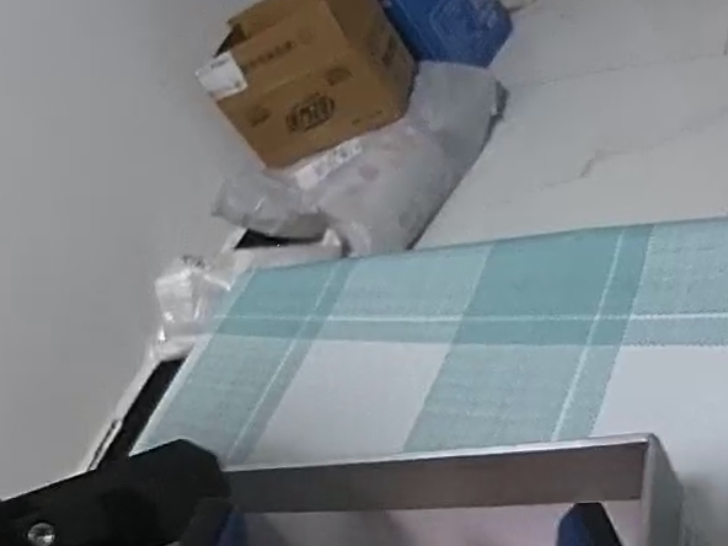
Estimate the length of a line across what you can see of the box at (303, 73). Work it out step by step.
True span ≈ 29.1 cm
Opposite edges: (229, 119), (390, 22)
Span in the image = sqrt((390 - 229)^2 + (119 - 22)^2) = 188 px
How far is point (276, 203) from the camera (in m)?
1.155
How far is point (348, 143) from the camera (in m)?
1.130
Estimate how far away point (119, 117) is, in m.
1.066
